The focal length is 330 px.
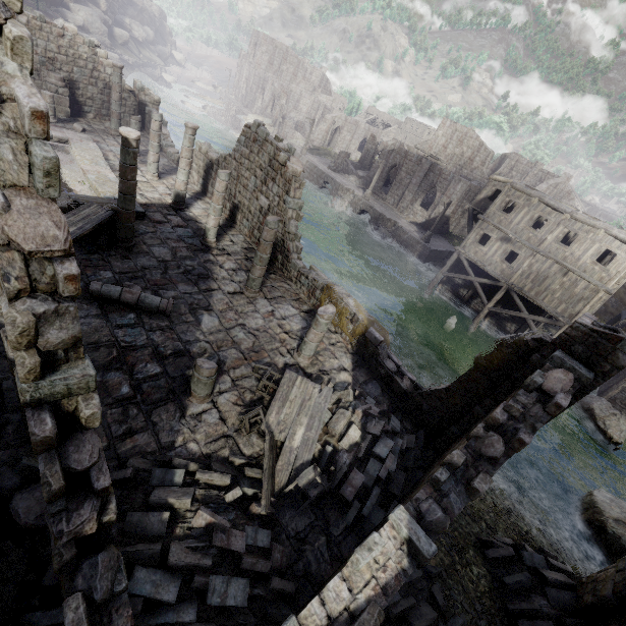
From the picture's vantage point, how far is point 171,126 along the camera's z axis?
4084cm

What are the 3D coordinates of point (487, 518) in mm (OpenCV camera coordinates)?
(6014, 7111, 11259)

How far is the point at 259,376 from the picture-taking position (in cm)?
983

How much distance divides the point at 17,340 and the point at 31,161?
1.93m

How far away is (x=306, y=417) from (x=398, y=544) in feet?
12.3

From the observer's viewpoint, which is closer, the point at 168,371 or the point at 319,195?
the point at 168,371

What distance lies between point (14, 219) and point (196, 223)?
43.4ft

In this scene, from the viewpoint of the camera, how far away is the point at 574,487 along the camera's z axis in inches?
630

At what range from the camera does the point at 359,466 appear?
325 inches

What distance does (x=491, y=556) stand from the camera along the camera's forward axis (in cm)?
953

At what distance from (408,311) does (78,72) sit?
27111mm

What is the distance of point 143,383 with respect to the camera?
8151 mm

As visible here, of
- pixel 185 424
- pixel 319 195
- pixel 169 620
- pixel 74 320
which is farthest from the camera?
pixel 319 195

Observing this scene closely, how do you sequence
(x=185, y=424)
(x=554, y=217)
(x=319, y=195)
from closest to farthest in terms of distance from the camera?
(x=185, y=424), (x=554, y=217), (x=319, y=195)

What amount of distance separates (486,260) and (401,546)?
81.2ft

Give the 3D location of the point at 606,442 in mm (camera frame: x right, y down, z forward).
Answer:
(17385, 7670, 19446)

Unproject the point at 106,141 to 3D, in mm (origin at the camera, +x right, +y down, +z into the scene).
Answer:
(-12687, -10493, 19956)

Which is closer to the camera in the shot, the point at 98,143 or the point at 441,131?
the point at 98,143

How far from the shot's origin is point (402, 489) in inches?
328

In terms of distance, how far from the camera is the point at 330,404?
31.2 feet

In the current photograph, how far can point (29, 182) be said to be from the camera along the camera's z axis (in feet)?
11.6

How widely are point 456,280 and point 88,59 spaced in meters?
31.1

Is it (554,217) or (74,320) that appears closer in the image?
(74,320)
